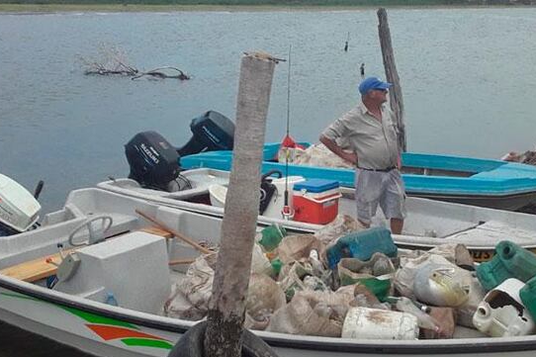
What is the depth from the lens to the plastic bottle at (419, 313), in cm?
469.9
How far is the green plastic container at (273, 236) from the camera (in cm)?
616.4
